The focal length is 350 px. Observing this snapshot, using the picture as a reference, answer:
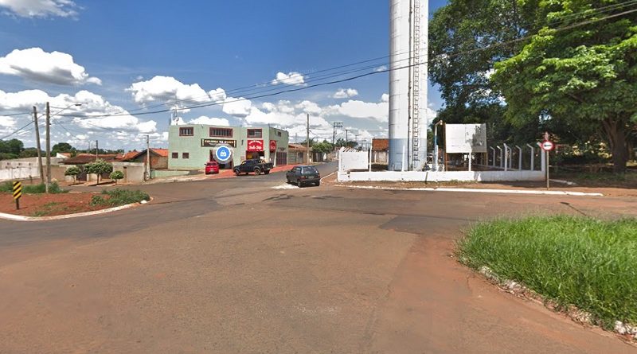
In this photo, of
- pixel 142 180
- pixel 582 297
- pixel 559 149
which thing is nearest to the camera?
pixel 582 297

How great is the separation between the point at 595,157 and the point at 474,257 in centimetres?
3168

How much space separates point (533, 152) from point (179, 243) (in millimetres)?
22504

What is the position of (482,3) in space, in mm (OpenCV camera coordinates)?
(13838, -14609, 29188)

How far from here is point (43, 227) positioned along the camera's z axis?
38.9 feet

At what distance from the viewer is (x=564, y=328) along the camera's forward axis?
3.68 m

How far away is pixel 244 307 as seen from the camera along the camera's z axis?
14.1 ft

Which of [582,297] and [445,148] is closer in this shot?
[582,297]

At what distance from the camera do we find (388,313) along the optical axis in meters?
4.09

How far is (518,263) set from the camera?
16.1 ft

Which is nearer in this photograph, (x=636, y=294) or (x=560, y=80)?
(x=636, y=294)

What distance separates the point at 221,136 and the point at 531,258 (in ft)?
172

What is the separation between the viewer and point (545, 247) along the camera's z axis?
494 cm

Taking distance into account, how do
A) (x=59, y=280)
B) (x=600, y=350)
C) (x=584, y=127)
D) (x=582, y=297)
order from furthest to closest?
(x=584, y=127) → (x=59, y=280) → (x=582, y=297) → (x=600, y=350)

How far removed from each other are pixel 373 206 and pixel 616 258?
9039 millimetres

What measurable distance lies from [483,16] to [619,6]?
48.0 feet

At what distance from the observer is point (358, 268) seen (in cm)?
577

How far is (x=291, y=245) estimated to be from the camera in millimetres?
7410

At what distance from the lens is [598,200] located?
13898 mm

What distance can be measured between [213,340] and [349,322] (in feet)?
4.75

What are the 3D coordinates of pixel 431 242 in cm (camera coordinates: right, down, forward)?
(246, 142, 753)

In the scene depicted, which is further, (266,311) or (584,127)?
(584,127)

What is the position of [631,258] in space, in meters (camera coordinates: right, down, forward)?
(3.82, 1.00, 4.23)
